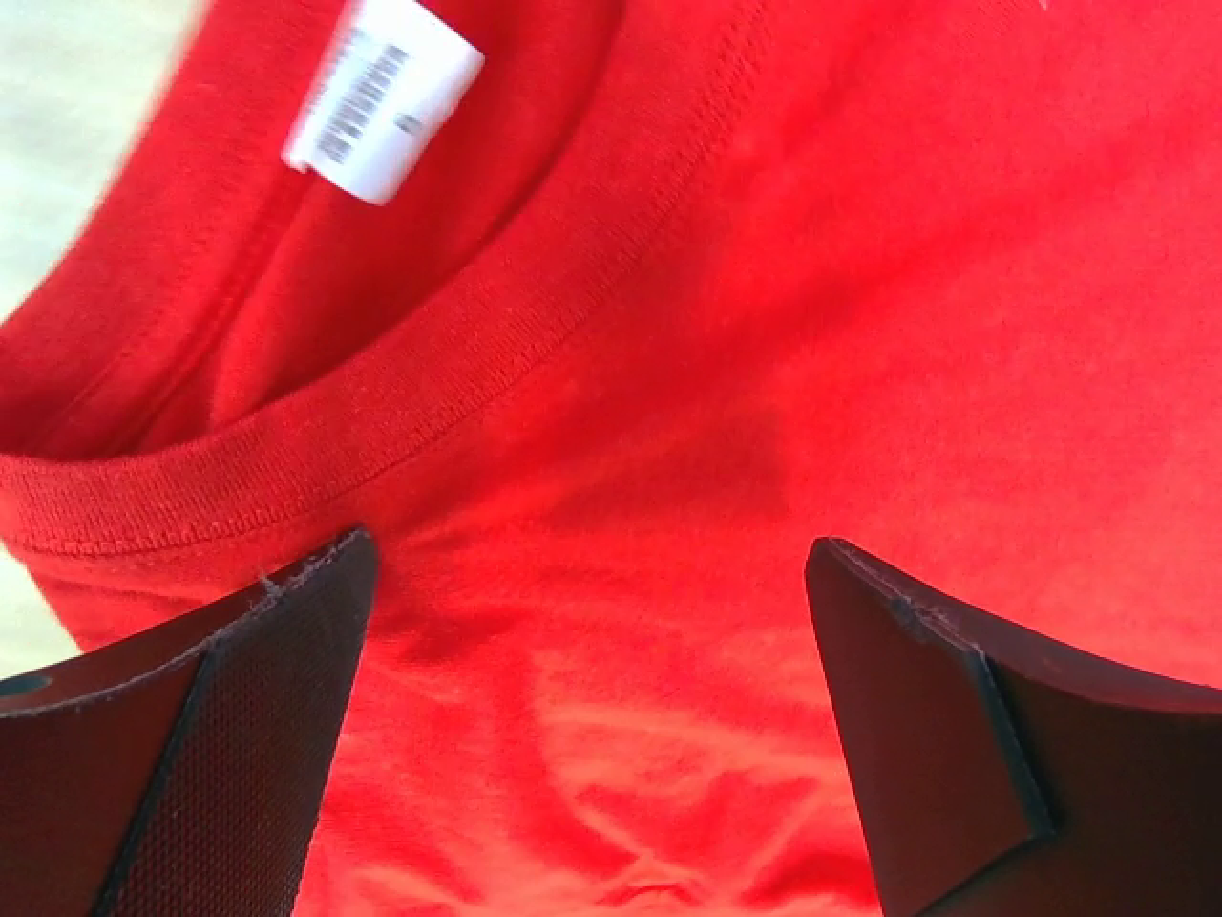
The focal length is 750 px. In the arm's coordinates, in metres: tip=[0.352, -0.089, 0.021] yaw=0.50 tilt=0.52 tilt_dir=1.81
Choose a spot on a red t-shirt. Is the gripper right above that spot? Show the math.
Red t-shirt: pixel (736, 281)
Spot straight below the gripper: (592, 542)
Offset right in the image ≈ 0.028 m
Offset up in the image ≈ 0.051 m
Image right, in the arm's axes = (cos(yaw), sin(yaw)) = (cos(0.50), sin(0.50)) = (0.878, 0.479)
Image up, in the arm's axes = (-sin(yaw), cos(yaw)) = (-0.479, 0.878)
Move = offset right * image right + offset up * image up = 0.028 * (0.878, 0.479) + 0.051 * (-0.479, 0.878) = (0.000, 0.058) m
Target = tip + move = (0.352, -0.089) + (0.000, 0.058) = (0.352, -0.031) m
Distance to move = sqrt(0.000^2 + 0.058^2) = 0.058 m
Lined up (within 0.02 m)? 0.058 >= 0.02, so no
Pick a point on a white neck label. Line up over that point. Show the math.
White neck label: pixel (401, 67)
Spot straight below the gripper: (592, 542)
Offset right in the image ≈ -0.030 m
Offset up in the image ≈ 0.086 m
Image right, in the arm's axes = (cos(yaw), sin(yaw)) = (cos(0.50), sin(0.50)) = (0.878, 0.479)
Image up, in the arm's axes = (-sin(yaw), cos(yaw)) = (-0.479, 0.878)
Move = offset right * image right + offset up * image up = -0.030 * (0.878, 0.479) + 0.086 * (-0.479, 0.878) = (-0.068, 0.061) m
Target = tip + move = (0.352, -0.089) + (-0.068, 0.061) = (0.284, -0.028) m
Distance to move = sqrt((-0.068)^2 + 0.061^2) = 0.091 m
Lined up before moving (within 0.02 m)? 0.091 >= 0.02, so no
